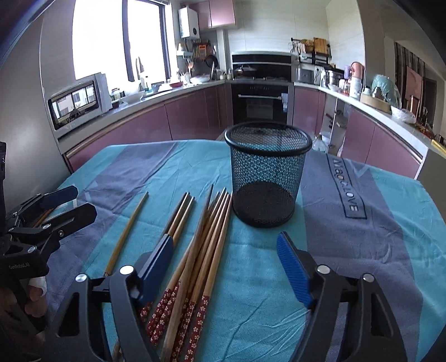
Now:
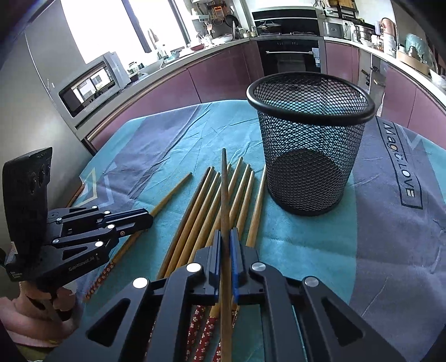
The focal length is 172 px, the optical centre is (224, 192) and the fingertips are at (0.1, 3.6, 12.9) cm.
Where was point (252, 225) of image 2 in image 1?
[221, 234]
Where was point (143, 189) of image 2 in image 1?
[126, 206]
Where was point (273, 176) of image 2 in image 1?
[238, 198]
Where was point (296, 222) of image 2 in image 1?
[256, 231]
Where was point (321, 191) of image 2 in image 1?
[274, 208]
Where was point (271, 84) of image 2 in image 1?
[242, 129]
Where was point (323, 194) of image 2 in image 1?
[276, 211]
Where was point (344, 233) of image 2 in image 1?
[295, 238]
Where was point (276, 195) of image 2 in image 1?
[240, 213]
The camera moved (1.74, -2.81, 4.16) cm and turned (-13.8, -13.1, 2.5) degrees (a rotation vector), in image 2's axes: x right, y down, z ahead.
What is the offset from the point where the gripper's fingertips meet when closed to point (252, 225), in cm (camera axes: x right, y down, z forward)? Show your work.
In image 1: (221, 234)
Lens distortion: small
With the camera's turn undone = (221, 234) rotated by (13.8, 13.1, -2.5) degrees = (262, 191)
Disparity in y = 191 − 225 = -34 px
Pixels from centre = 191 − 192 = -1 px
Depth = (focal length × move down − pixels from centre × move ahead) / disparity = (172 × (-2.81) − (-1) × 4.16) / (-34) = (-483.32 − (-4.16)) / (-34) = -479.16 / (-34) = 14.1 cm
Right of the camera = (x − centre x) × depth / focal length = (252 − 224) × 14.1 / 172 = 2.3 cm
Down from the camera = (y − centre y) × depth / focal length = (225 − 192) × 14.1 / 172 = 2.7 cm
Offset = (right, down, depth) − fingertips = (2.3, 2.7, 14.1) − (0.1, 3.6, 12.9) = (2.2, -0.9, 1.2) cm
Is that point where the fingertips would close? maybe
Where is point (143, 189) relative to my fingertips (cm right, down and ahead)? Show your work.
In image 1: (126, 206)
Lens distortion: too large to triangulate
Depth ≈ 21.6 cm
Right of the camera ≈ -11.0 cm
Down from the camera ≈ -0.4 cm
Offset = (right, down, depth) − fingertips = (-11.0, -0.4, 21.6) − (0.1, 3.6, 12.9) = (-11.1, -4.0, 8.7) cm
Is that point where the fingertips would close? no
